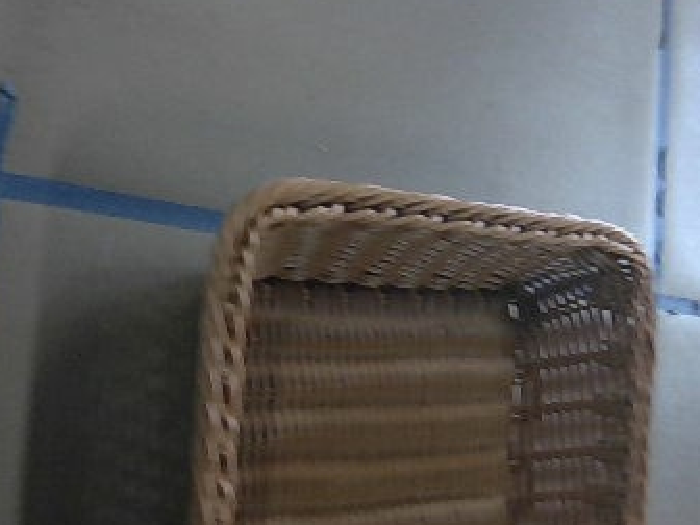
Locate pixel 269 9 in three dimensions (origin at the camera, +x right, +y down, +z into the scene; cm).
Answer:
(-3.6, -11.3, 43.5)

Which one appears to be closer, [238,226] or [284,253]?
[238,226]

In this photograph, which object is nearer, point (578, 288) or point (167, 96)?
point (167, 96)

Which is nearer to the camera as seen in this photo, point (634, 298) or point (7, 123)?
point (7, 123)

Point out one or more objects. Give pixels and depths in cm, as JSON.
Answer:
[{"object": "basket", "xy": [426, 501], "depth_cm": 46.5}]

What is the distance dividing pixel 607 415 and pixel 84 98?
0.288 meters

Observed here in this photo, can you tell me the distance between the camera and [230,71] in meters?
0.420

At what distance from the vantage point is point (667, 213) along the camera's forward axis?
0.611 m

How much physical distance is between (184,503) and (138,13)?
19.8cm

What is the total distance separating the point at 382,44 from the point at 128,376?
0.674 ft

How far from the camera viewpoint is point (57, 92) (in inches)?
14.67

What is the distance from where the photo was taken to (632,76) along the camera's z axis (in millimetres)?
594

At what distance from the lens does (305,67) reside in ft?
1.459

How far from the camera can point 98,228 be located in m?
0.376

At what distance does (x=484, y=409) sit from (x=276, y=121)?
18.0cm

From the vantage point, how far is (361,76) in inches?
18.31

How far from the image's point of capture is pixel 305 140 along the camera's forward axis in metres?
0.442

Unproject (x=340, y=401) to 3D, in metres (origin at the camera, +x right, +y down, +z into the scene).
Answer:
(-0.004, 0.062, 0.436)
